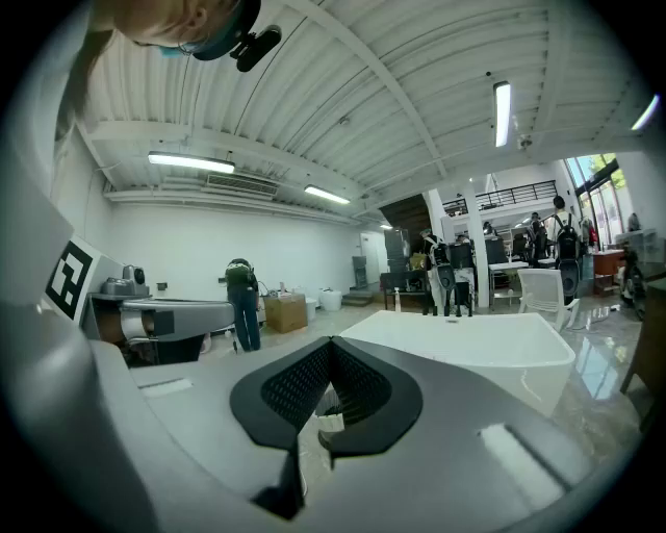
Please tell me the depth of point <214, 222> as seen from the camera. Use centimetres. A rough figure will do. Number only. 261
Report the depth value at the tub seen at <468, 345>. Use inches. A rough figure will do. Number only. 27
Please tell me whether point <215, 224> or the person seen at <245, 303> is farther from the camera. point <215, 224>
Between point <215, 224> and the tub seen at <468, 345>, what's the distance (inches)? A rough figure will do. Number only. 152
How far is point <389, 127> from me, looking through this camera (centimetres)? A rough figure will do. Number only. 168
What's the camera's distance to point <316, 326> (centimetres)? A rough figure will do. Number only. 284
